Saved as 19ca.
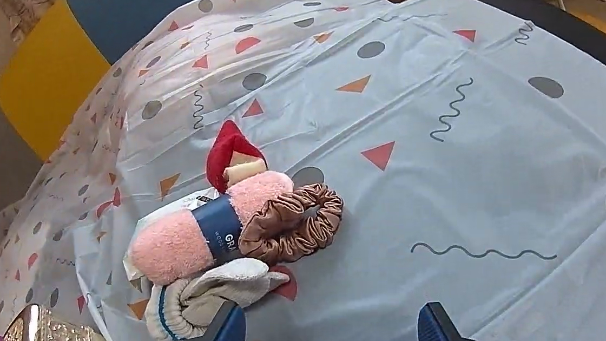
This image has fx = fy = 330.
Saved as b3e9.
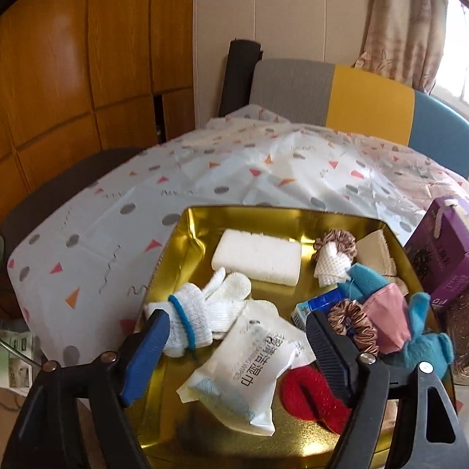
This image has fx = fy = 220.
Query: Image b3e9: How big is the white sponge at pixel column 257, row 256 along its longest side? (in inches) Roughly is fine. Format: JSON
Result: {"value_in": 4}
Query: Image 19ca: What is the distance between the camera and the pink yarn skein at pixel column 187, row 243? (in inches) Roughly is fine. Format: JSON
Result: {"value_in": 8}
